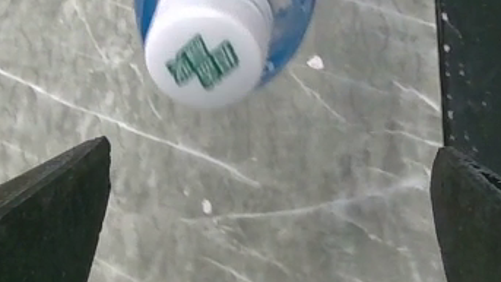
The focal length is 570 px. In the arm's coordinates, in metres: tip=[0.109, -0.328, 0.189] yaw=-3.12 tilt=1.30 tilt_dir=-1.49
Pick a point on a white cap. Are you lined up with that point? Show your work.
White cap: at (209, 35)
Where the gripper would land if lowered vertically: (344, 255)
Error right in the picture ≈ -0.009 m
Error up in the picture ≈ 0.020 m
Picture right, in the arm's axes = (cos(yaw), sin(yaw)) = (cos(-3.12), sin(-3.12)) = (-1.000, -0.022)
Picture up, in the arm's axes = (-sin(yaw), cos(yaw)) = (0.022, -1.000)
Move = error right × picture right + error up × picture up = -0.009 × (-1.000, -0.022) + 0.020 × (0.022, -1.000) = (0.009, -0.020) m
Target = tip + move = (0.109, -0.328) + (0.009, -0.020) = (0.118, -0.348) m
Length of the move = √(0.009² + (-0.020)²) = 0.022 m
Lined up (within 0.02 m)? 0.022 ≥ 0.02, so no
